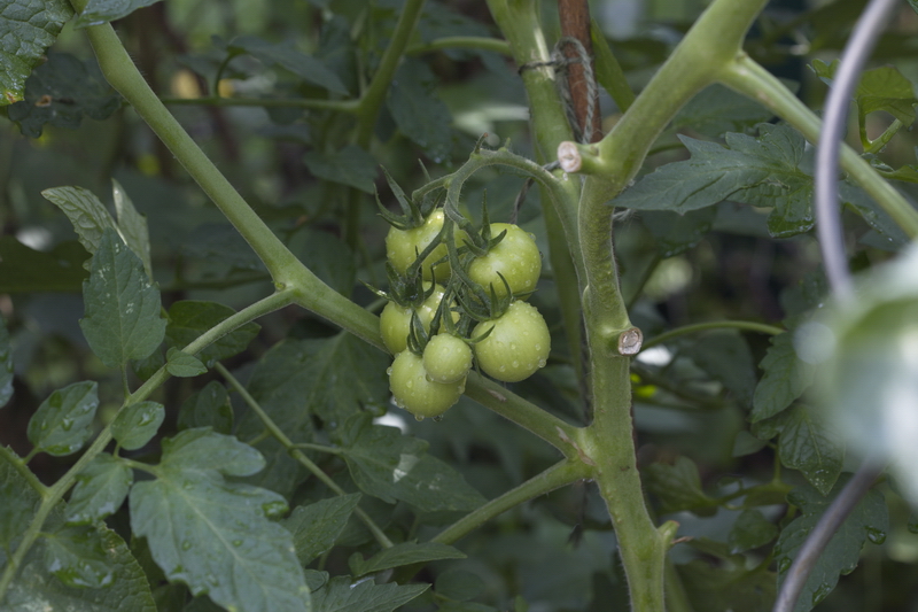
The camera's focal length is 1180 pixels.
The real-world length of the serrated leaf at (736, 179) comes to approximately 8cm.
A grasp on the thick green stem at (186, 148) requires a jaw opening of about 1cm.
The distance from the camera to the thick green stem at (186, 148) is 48cm.
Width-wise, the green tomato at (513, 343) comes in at 3cm.
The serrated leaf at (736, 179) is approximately 4cm in width.
